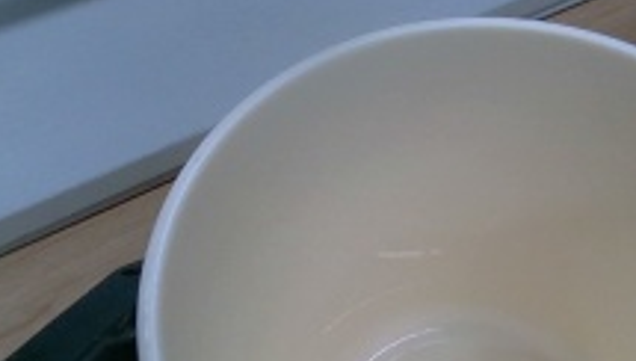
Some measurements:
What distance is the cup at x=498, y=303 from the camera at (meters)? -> 0.115
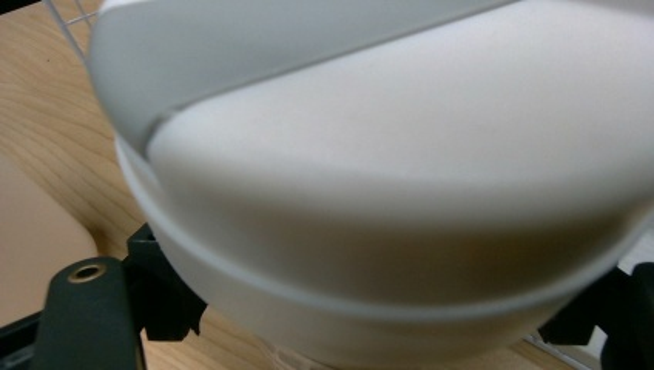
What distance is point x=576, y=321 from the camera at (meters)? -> 0.072
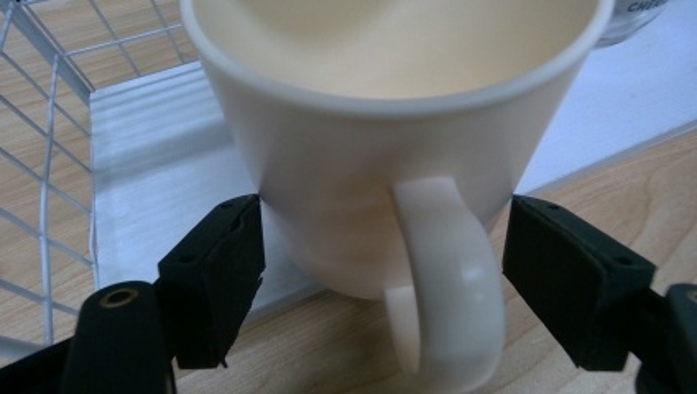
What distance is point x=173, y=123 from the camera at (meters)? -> 0.177
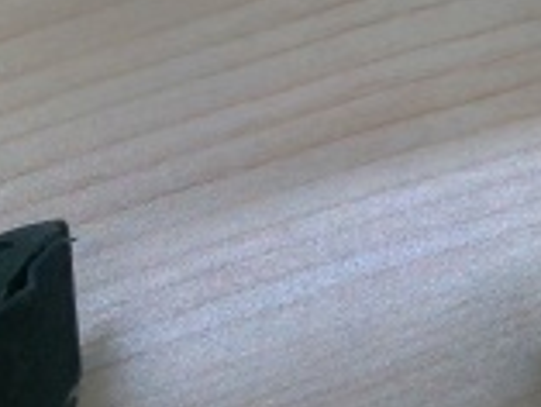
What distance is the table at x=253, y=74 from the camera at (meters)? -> 0.133
